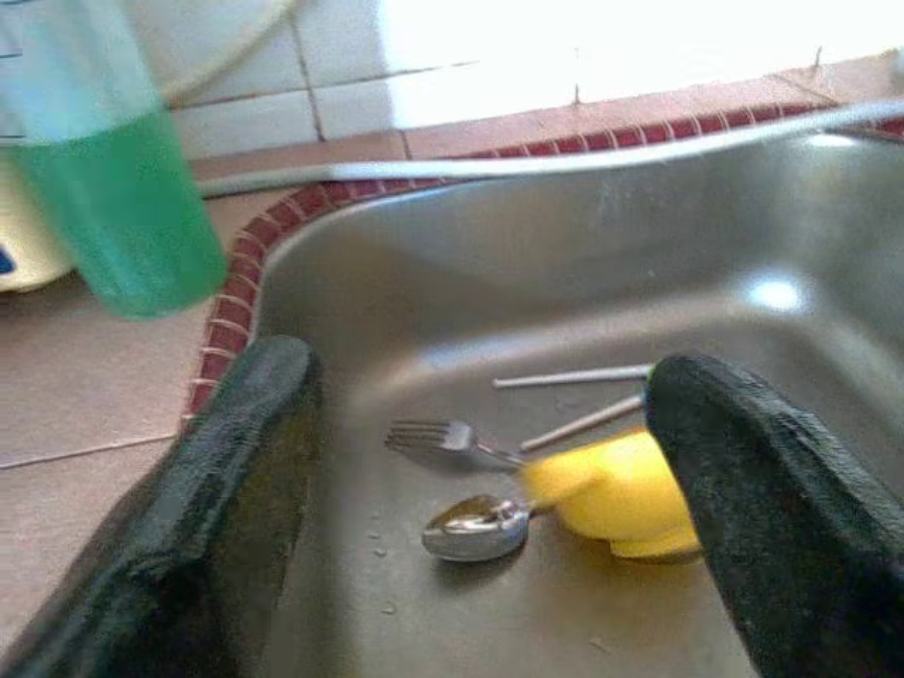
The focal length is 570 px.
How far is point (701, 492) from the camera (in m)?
0.087
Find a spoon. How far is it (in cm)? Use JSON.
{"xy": [485, 526], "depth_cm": 31.6}
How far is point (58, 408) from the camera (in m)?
0.218
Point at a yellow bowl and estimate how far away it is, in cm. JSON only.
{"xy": [613, 490], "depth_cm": 27.9}
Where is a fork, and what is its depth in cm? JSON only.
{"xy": [449, 437], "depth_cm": 37.6}
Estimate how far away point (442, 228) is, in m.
0.362
